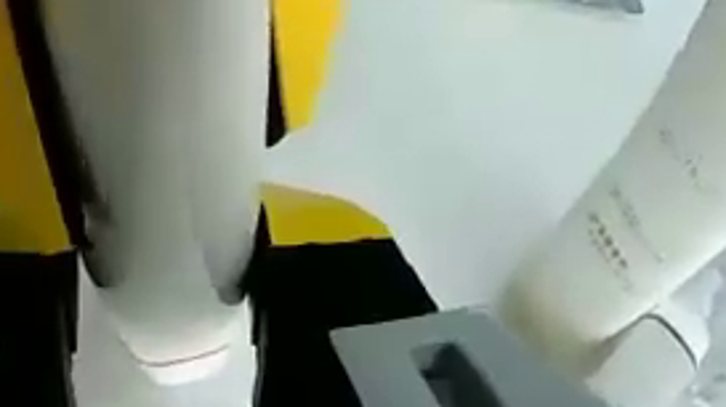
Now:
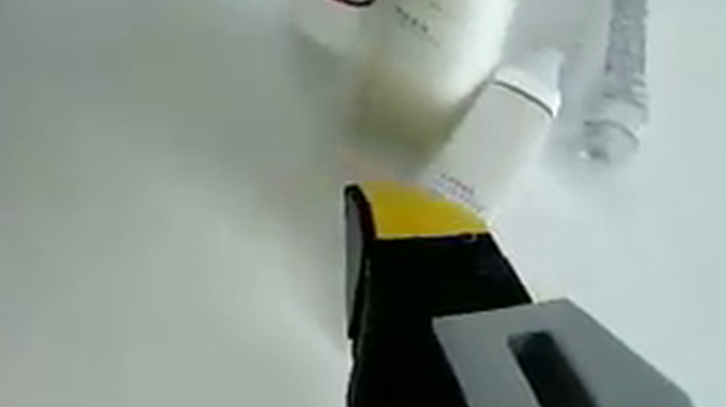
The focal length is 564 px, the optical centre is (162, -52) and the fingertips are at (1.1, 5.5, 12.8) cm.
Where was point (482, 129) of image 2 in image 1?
[633, 366]
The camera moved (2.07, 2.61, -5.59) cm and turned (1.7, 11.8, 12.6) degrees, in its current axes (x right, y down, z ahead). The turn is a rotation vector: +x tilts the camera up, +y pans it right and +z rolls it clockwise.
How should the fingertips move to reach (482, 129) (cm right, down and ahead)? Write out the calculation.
In image 1: (633, 366)
Lens distortion: too large to triangulate
Estimated depth ≈ 14.7 cm
Right of the camera ≈ 9.9 cm
Down from the camera ≈ 5.6 cm
Offset = (right, down, depth) - fingertips = (9.9, 5.6, 14.7) - (1.1, 5.5, 12.8) = (8.8, 0.1, 1.9) cm
Between the fingers? no
